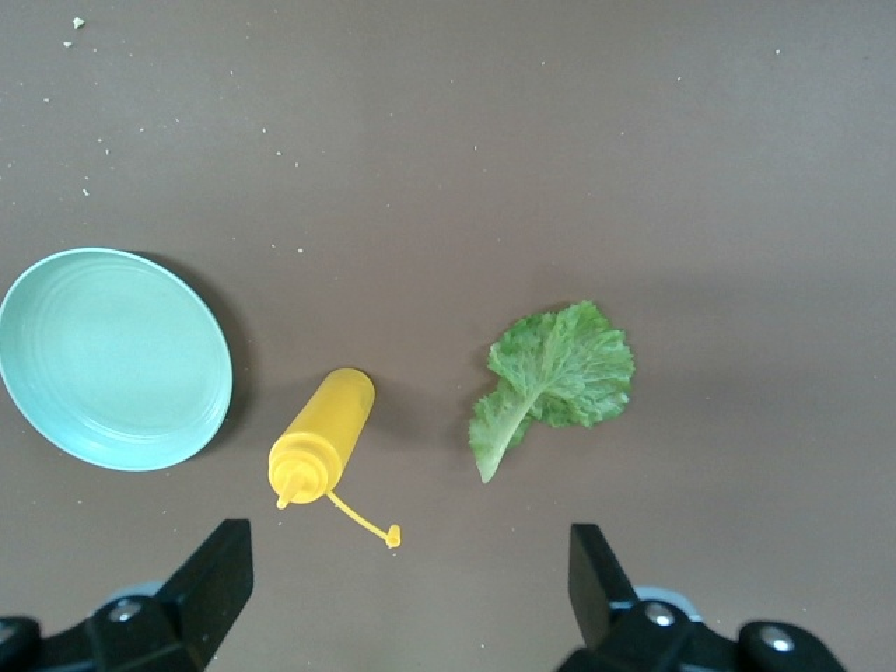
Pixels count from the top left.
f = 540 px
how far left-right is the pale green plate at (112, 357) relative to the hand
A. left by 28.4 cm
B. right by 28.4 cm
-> A
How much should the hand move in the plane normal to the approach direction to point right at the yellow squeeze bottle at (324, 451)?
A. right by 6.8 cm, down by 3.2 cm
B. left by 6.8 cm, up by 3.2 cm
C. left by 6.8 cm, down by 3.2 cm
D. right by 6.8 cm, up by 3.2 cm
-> C
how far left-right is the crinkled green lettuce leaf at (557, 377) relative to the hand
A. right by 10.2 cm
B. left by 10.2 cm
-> A
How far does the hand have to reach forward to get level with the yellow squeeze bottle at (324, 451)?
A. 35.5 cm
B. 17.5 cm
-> B
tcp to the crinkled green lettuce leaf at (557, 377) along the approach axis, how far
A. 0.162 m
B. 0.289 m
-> B
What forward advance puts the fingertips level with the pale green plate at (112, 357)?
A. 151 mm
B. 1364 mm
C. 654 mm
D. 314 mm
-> D
